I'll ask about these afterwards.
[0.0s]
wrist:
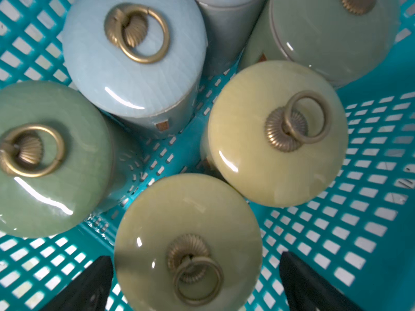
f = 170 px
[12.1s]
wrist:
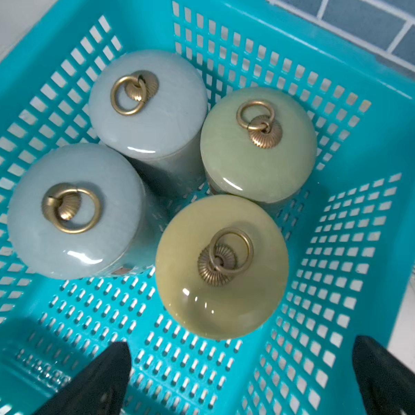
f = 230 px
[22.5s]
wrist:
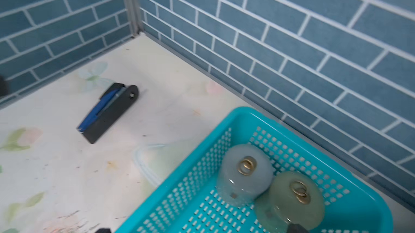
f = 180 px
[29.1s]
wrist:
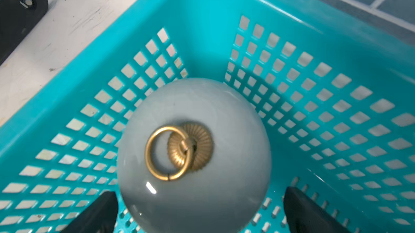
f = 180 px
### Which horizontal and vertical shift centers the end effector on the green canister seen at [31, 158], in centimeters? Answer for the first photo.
7.5 cm to the left, then 5.1 cm up

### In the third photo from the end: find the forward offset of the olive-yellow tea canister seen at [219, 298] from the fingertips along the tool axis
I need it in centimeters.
About 3.3 cm

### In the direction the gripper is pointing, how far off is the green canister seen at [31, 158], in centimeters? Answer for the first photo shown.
About 1.0 cm

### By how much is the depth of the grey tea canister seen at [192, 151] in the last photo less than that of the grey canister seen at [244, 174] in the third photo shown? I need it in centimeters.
20.9 cm

